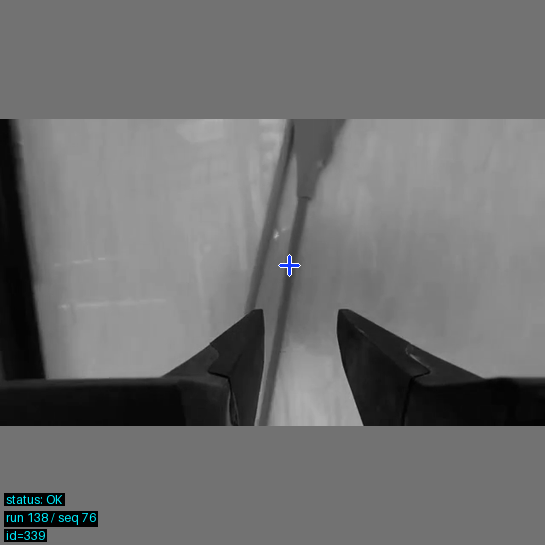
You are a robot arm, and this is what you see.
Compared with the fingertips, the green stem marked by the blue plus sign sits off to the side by 0.4 cm to the left.
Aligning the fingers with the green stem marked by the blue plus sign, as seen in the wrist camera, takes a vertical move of 1.8 cm up.
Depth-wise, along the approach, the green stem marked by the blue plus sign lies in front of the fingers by 1.7 cm.
